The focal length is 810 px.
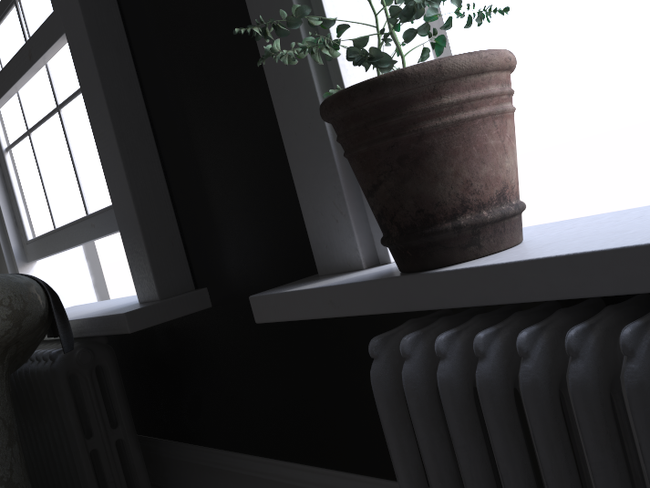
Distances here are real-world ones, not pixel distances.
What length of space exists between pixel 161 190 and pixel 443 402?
1.69 meters

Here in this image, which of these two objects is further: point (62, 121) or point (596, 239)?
point (62, 121)

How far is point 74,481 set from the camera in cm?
307

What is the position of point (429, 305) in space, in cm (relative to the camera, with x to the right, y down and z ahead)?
(18, 11, 141)

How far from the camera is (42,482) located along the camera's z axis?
350 centimetres

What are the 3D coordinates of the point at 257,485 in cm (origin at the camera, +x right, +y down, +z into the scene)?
(-22, 80, 272)

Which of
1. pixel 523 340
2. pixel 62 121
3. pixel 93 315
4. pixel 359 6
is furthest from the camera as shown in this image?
pixel 62 121

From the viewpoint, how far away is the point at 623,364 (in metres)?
1.03

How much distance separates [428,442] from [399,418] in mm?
88

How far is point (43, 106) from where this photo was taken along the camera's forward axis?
11.3 ft

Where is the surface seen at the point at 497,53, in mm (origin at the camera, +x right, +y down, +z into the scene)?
(293, -324, 1357)

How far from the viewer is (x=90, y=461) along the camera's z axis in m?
3.01

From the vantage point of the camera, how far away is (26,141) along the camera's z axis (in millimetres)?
3715

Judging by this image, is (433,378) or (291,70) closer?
(433,378)

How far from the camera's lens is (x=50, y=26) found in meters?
2.97

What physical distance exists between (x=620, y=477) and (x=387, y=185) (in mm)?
600

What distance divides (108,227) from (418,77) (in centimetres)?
207

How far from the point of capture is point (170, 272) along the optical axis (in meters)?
2.73

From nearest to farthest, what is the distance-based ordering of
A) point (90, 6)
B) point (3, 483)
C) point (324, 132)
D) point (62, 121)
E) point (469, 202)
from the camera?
1. point (469, 202)
2. point (324, 132)
3. point (3, 483)
4. point (90, 6)
5. point (62, 121)

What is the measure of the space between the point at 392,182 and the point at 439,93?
6.9 inches

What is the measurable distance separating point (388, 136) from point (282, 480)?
154cm

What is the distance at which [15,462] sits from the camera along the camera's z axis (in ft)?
7.90

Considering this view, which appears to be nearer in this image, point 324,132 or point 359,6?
point 324,132
